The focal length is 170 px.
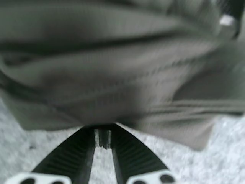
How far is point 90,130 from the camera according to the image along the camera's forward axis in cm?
11.5

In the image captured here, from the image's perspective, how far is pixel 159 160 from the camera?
86mm

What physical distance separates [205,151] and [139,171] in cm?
7.4

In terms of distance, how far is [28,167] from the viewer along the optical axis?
0.13 metres

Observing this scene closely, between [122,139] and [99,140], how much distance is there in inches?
0.80

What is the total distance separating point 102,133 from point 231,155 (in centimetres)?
9.8

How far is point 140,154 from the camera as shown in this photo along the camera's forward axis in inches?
3.63

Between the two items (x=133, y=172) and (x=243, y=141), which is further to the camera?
(x=243, y=141)

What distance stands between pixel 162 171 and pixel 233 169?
91mm

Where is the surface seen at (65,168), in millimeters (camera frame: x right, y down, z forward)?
(-25, 37, 82)

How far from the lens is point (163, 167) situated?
82mm

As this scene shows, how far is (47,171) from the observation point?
78mm

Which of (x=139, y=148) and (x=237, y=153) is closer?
(x=139, y=148)

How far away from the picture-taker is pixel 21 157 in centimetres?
13.3

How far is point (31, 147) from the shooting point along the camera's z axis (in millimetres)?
132

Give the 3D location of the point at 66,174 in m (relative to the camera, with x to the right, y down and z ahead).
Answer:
(-0.024, 0.038, 0.079)
